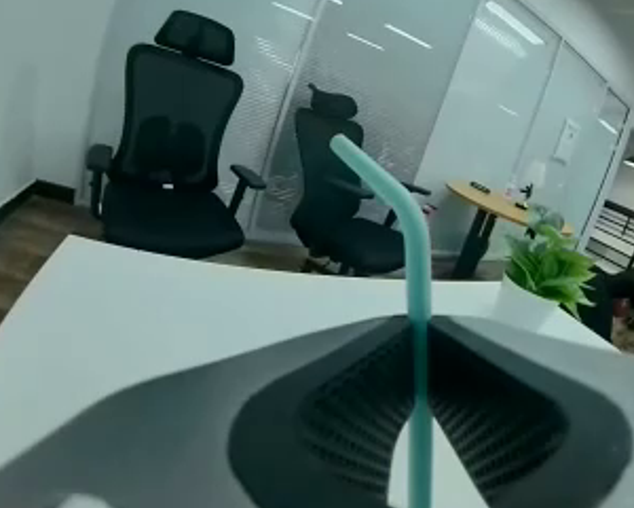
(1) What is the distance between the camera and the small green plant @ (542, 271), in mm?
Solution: It's about 419 millimetres away.
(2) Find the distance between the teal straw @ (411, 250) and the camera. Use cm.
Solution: I'd say 11.4 centimetres.
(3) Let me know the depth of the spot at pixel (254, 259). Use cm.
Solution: Estimated at 210.9 centimetres.
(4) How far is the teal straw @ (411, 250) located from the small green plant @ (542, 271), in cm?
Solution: Looks like 43.2 centimetres.
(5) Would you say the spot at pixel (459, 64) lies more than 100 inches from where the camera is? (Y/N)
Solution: N.
